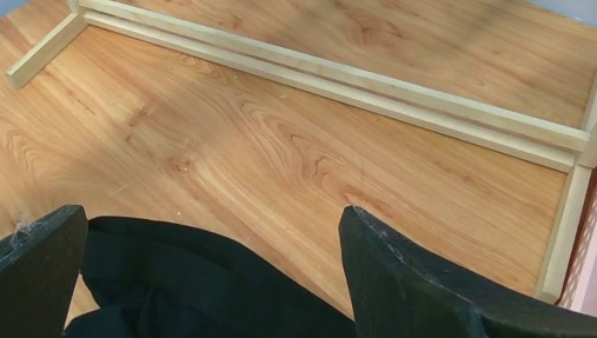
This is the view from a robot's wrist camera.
- Estimate how far pixel (x=218, y=225) lies from pixel (x=324, y=272) in the physical scene. (Unit: centimeters) A rough figure will do. Format: JSON
- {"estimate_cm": 10}
- Range to the wooden table at (x=185, y=133) (centimeters)? A rough figure will do. Format: JSON
- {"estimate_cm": 52}
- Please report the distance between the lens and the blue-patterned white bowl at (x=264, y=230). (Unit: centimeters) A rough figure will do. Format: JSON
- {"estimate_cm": null}
- Say the depth of pixel (x=471, y=306). (Unit: centimeters) A rough figure will do. Format: JSON
- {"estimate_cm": 8}
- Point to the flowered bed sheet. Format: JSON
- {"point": null}
